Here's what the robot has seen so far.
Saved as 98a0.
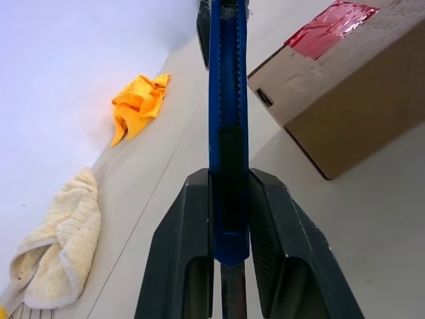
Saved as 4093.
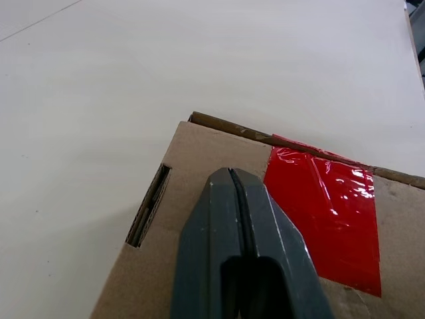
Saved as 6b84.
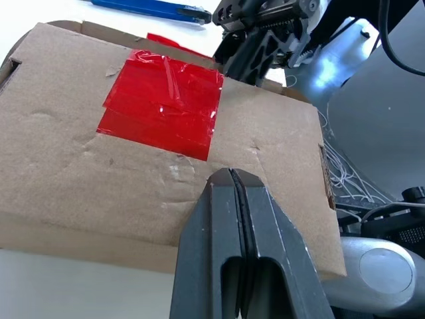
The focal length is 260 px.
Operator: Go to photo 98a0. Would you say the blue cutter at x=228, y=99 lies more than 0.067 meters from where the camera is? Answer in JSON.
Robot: {"result": true}
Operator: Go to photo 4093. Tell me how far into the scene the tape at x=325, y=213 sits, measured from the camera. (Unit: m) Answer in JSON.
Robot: {"result_m": 0.096}
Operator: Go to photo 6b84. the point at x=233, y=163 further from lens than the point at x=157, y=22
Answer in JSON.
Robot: {"result": false}
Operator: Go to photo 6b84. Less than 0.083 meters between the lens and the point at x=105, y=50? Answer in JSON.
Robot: {"result": false}
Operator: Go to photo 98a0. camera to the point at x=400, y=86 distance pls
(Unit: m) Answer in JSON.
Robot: {"result_m": 0.136}
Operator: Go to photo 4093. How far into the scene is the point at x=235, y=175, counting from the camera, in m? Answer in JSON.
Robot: {"result_m": 0.090}
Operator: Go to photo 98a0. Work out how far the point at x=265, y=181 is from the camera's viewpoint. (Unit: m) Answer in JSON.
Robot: {"result_m": 0.080}
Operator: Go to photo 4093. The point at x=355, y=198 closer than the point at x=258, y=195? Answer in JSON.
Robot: {"result": false}
